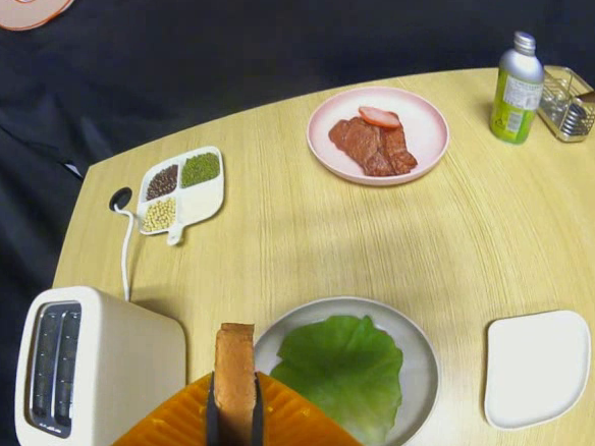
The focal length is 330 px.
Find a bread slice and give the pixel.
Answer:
[235,373]

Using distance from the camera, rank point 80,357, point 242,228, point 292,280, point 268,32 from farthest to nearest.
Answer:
point 268,32 → point 242,228 → point 292,280 → point 80,357

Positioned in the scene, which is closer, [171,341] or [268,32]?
[171,341]

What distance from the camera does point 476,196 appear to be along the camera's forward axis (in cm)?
38.7

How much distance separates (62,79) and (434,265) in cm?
88.5

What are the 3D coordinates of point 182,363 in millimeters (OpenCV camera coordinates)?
(-128, 187, 338)

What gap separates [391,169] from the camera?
41.2 cm

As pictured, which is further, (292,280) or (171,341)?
(292,280)

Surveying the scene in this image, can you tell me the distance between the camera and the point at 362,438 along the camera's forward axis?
25.3cm

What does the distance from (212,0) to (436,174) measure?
0.498 meters

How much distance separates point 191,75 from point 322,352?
64.7cm

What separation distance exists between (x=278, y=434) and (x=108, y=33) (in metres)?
0.758

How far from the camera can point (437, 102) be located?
0.511 m

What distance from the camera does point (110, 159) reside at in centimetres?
68.7

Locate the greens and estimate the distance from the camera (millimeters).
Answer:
(344, 368), 292 millimeters

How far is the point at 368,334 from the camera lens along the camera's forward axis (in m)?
0.309

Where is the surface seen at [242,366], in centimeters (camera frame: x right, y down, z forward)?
(-1.9, 6.3, 11.7)

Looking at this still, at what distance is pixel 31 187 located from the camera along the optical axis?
73.1cm

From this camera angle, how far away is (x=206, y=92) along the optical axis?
26.22 inches
